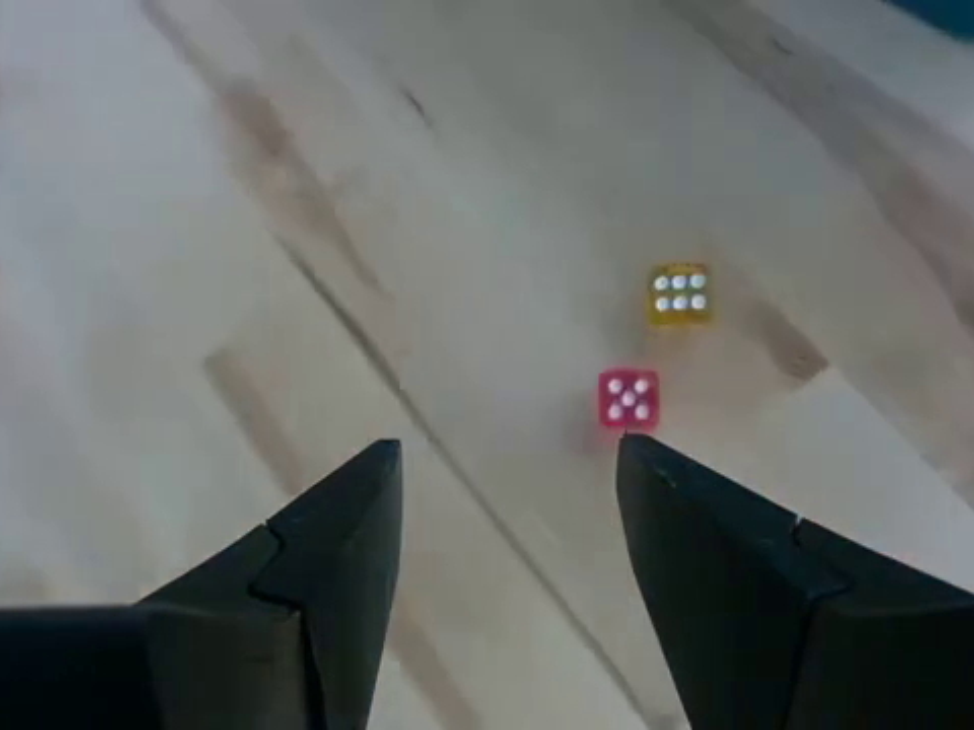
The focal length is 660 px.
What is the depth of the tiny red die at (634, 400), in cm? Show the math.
Real span ≈ 1.4 cm
Edge pixels: (599, 400), (658, 400)
Span in pixels = 658 - 599 = 59 px
Distance from the camera = focal length · real span / span in pixels = 660 · 1.4 / 59 = 15.7 cm
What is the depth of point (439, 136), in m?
0.18
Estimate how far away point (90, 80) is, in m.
0.22
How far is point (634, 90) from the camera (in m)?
0.17
